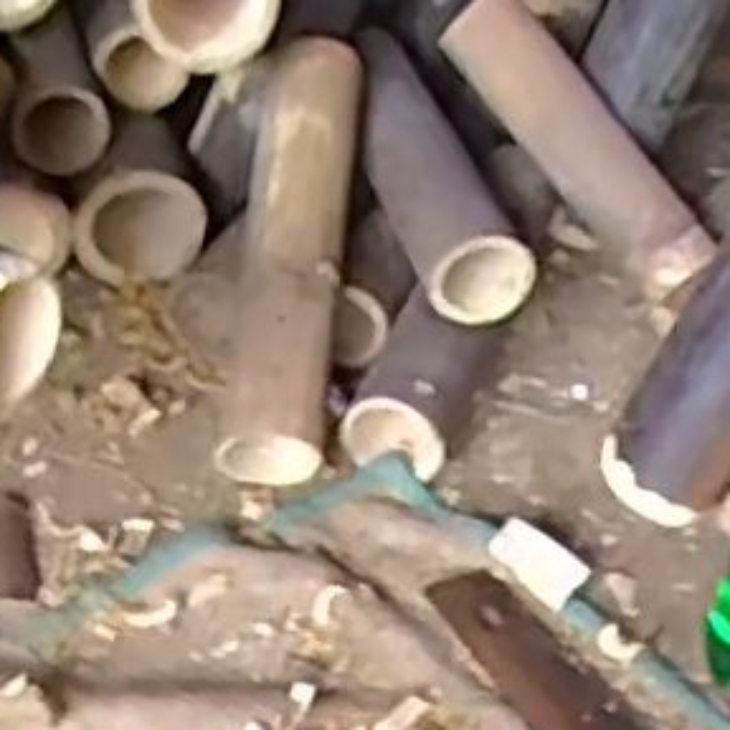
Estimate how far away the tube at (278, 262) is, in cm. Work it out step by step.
Opposite edges: (322, 37), (264, 487)
Actual size ≈ 24.7 cm
Size in the image = sqrt((322 - 264)^2 + (487 - 37)^2) = 454 px
Focal length ≈ 1540 px
Distance from the camera = focal length * actual size / size in the image = 1540 * 24.7 / 454 = 83.8 cm
